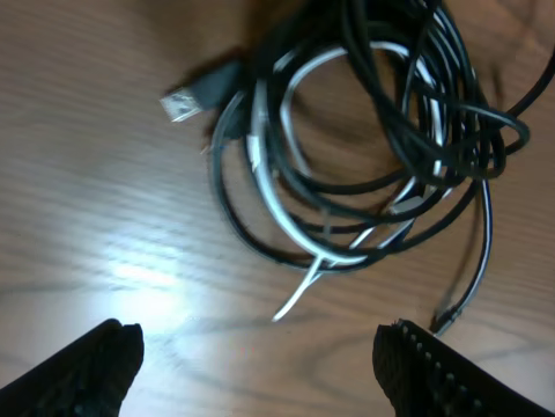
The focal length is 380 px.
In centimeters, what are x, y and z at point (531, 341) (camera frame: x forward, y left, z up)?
(29.5, -19.4, -10.2)

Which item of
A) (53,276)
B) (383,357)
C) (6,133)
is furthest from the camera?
(53,276)

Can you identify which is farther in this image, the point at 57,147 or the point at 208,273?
the point at 208,273

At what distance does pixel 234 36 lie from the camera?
0.547ft

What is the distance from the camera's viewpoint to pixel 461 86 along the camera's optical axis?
7.18 inches

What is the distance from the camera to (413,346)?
0.273 ft

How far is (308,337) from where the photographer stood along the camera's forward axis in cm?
24.4

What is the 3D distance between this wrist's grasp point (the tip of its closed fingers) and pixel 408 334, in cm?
3.7

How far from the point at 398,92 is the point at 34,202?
7.41 inches

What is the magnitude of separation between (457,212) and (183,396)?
207mm

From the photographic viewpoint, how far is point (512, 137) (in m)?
0.218

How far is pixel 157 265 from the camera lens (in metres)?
0.202

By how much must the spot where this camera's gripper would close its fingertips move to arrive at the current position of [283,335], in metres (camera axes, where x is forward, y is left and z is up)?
(0.145, -0.009, -0.047)

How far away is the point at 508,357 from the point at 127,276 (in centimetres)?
28.8

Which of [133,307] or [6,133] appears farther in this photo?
[133,307]

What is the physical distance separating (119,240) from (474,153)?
0.599ft

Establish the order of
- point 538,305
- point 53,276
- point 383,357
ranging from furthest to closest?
point 538,305
point 53,276
point 383,357

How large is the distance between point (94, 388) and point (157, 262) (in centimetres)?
12.7

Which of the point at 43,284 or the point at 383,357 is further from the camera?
the point at 43,284

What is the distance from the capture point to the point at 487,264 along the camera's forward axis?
24.9cm

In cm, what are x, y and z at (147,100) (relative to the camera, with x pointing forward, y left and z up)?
(16.9, 6.0, 4.9)

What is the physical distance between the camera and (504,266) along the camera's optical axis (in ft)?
0.846

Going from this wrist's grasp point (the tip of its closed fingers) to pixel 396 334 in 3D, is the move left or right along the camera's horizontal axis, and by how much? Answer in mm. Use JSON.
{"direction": "right", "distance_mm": 35}

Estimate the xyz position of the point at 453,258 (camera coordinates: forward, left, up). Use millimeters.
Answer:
(246, -113, -32)

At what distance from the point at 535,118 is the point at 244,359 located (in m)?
0.224

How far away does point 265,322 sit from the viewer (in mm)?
232

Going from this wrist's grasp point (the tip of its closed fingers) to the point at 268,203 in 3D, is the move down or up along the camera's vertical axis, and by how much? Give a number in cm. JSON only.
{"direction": "up", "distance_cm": 3.6}
